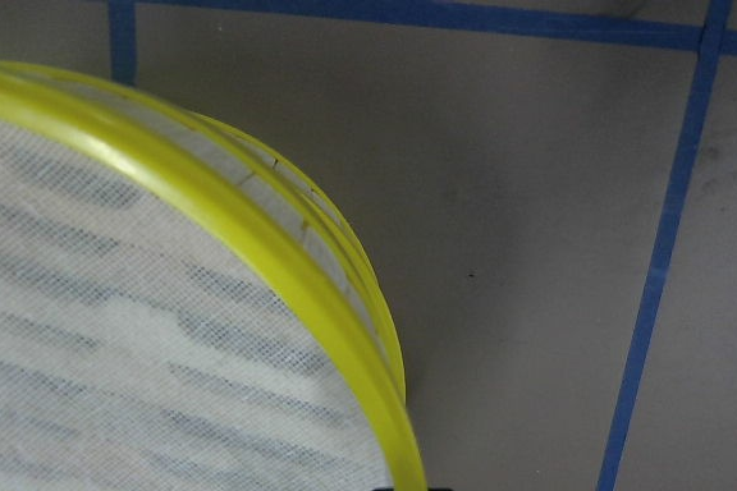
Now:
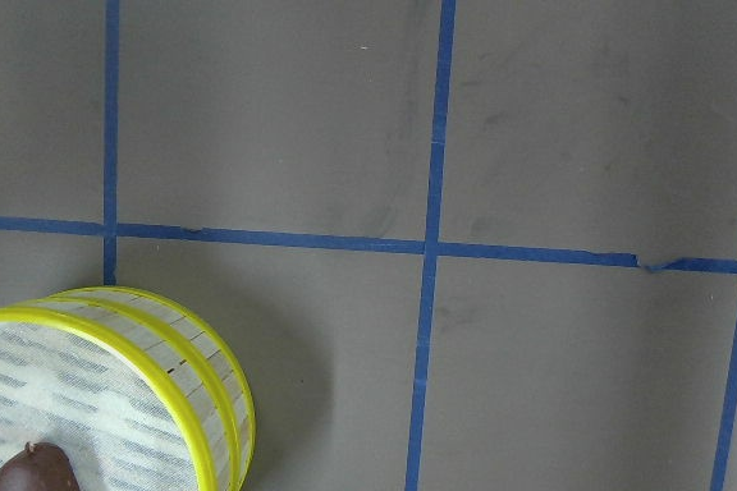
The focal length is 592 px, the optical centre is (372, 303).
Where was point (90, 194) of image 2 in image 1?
out of view
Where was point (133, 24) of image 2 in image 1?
out of view
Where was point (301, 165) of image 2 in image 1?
out of view
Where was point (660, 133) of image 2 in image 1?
out of view
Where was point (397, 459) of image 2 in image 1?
[605, 390]
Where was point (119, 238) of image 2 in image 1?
[141, 7]
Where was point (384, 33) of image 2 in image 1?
out of view
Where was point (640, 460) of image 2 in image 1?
out of view
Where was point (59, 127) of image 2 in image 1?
out of view
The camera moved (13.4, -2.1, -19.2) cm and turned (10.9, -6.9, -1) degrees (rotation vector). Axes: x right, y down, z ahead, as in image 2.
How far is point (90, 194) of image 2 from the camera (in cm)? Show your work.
In image 1: out of view, so can't triangulate
Estimated depth: about 44.6 cm
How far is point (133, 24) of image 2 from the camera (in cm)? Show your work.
In image 1: out of view, so can't triangulate
Estimated depth: about 42.8 cm
